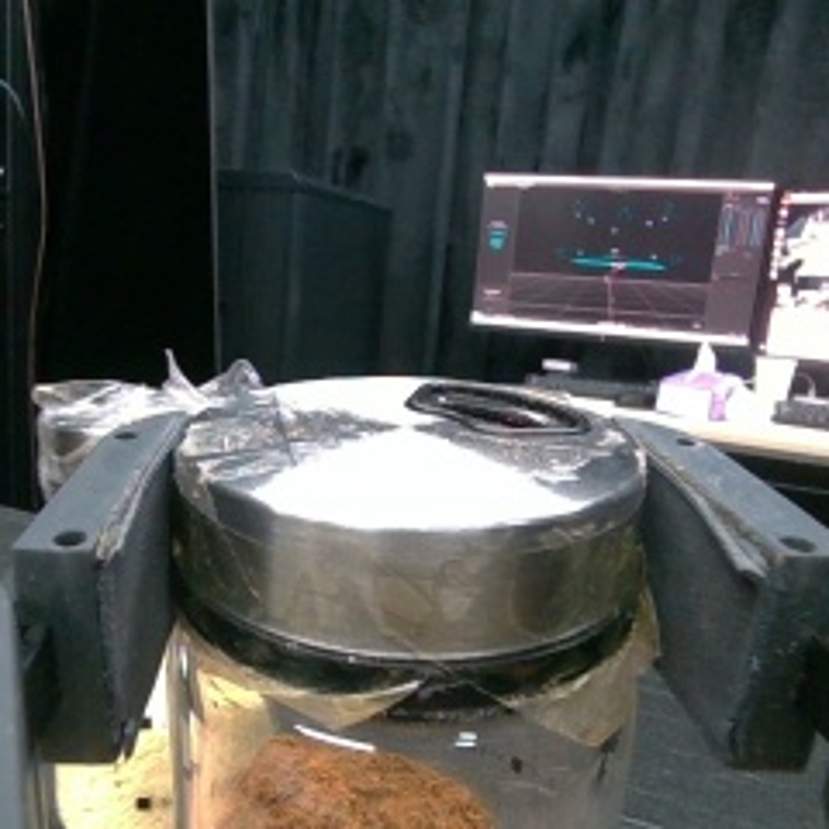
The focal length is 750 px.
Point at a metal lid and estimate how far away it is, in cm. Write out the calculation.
Pixel: (409, 509)
Opposite edges: (184, 518), (630, 518)
Size in pixels = 630 - 184 = 446 px
Physical size ≈ 4.5 cm
Distance from the camera = focal length × physical size / size in pixels = 750 × 4.5 / 446 = 7.6 cm
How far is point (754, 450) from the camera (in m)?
1.268
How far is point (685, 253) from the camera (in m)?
1.612
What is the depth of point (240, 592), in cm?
7.3
